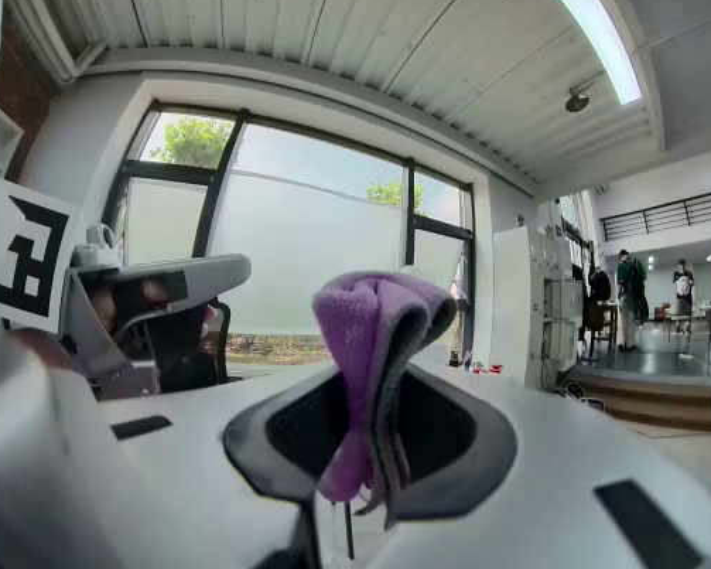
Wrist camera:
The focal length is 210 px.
the cloth at (373, 355)-the point at (296, 259) closer to camera: cloth at (373, 355)
the point at (530, 211) distance to camera (meters): 2.33
the point at (356, 238) distance from lens (meters): 1.82
less depth (the point at (540, 234) vs the point at (559, 218)): point at (540, 234)
